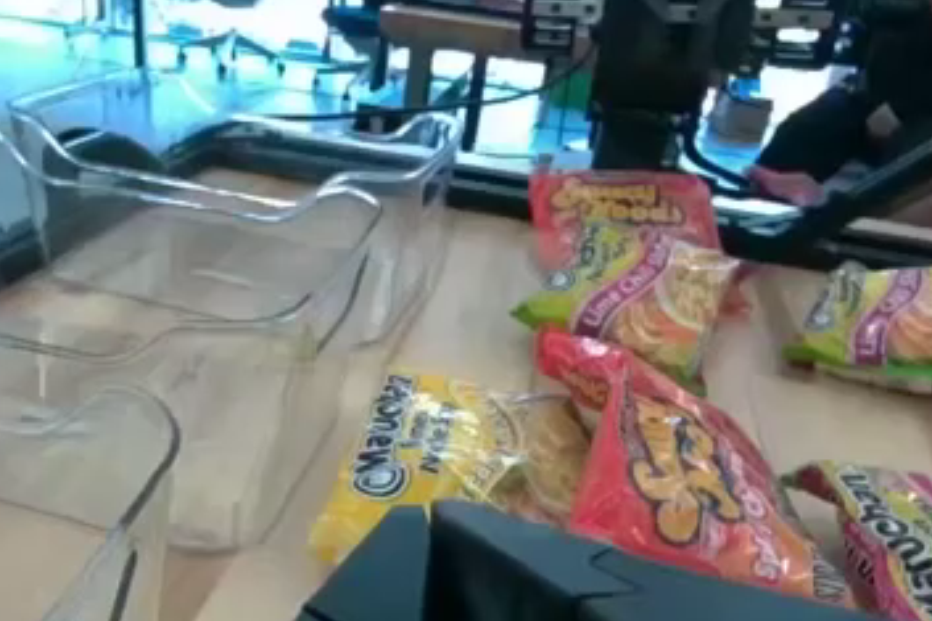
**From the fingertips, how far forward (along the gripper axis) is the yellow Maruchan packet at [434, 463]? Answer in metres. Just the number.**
0.218

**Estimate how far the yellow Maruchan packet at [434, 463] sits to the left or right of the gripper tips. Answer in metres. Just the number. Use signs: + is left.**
-0.025

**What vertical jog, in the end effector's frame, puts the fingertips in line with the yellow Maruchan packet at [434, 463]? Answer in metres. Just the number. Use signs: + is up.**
-0.088

